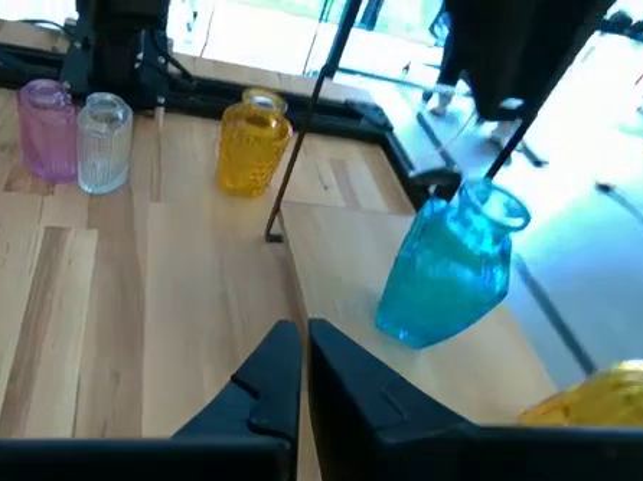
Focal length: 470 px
<question>Using pixel coordinates with the origin at the top-left corner, does the yellow vase @ (254, 123) have a larger x value than the blue vase @ (446, 287)?</question>
<answer>no</answer>
<question>A robot ignoring depth compares the image sizes of the blue vase @ (446, 287) and the yellow vase @ (254, 123). Would it underestimate or overestimate the true size of the blue vase @ (446, 287) relative to the yellow vase @ (254, 123)?</question>
<answer>overestimate</answer>
<question>If you cut the photo in half but wanted to keep the blue vase @ (446, 287), which half would you keep, left or right?</question>
<answer>right</answer>
<question>If the camera focused exactly on the blue vase @ (446, 287), would the yellow vase @ (254, 123) be blurred because it lies in front of the focus or behind the focus?</question>
<answer>behind the focus</answer>
